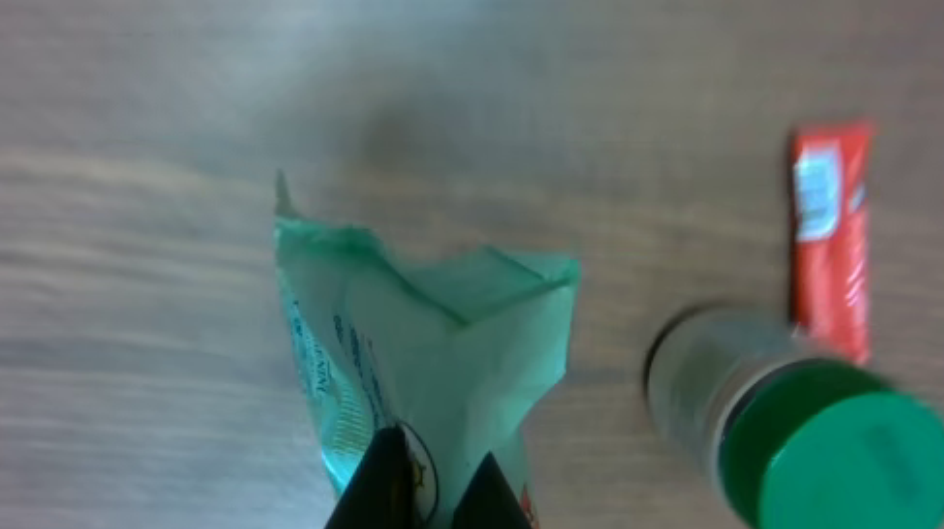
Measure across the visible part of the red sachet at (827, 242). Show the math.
True span: about 3.0 cm
Edge pixels: (789, 242), (864, 243)
Span in pixels = sqrt((864 - 789)^2 + (243 - 242)^2) = 75 px
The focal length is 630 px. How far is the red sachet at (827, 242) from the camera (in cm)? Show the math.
Distance from the camera = focal length * true span / span in pixels = 630 * 3.0 / 75 = 25.2 cm
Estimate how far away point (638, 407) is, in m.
0.27
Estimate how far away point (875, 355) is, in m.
0.27
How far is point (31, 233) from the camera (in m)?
0.22
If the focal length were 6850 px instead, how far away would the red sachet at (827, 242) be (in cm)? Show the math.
Distance from the camera = focal length * true span / span in pixels = 6850 * 3.0 / 75 = 274.0 cm
